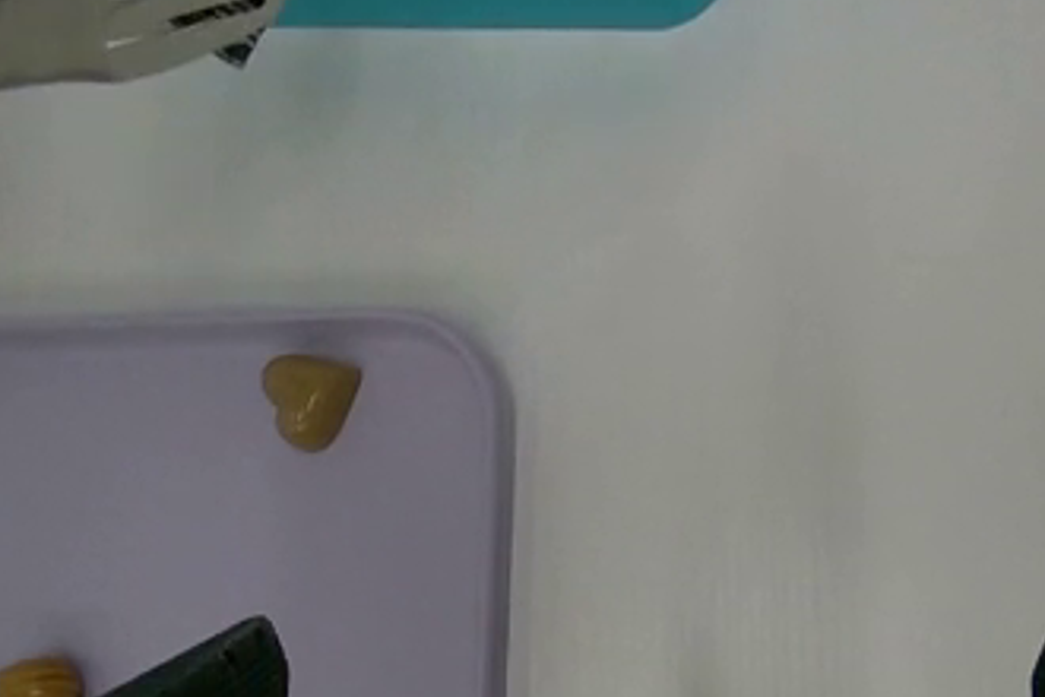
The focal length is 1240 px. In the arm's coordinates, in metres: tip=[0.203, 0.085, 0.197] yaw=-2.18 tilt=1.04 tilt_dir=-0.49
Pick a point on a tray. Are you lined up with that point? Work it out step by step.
Tray: at (83, 489)
Spot straight below the gripper: (802, 680)
Gap right in the picture ≈ -0.216 m
Gap up in the picture ≈ 0.056 m
Picture right, in the arm's axes = (cos(yaw), sin(yaw)) = (cos(-2.18), sin(-2.18)) = (-0.572, -0.820)
Picture up, in the arm's axes = (-sin(yaw), cos(yaw)) = (0.820, -0.572)
Move = gap right * picture right + gap up * picture up = -0.216 * (-0.572, -0.820) + 0.056 * (0.820, -0.572) = (0.169, 0.145) m
New position = tip + move = (0.203, 0.085) + (0.169, 0.145) = (0.372, 0.230) m
Distance to move = sqrt(0.169^2 + 0.145^2) = 0.223 m
Lined up (within 0.02 m)? 0.223 >= 0.02, so no
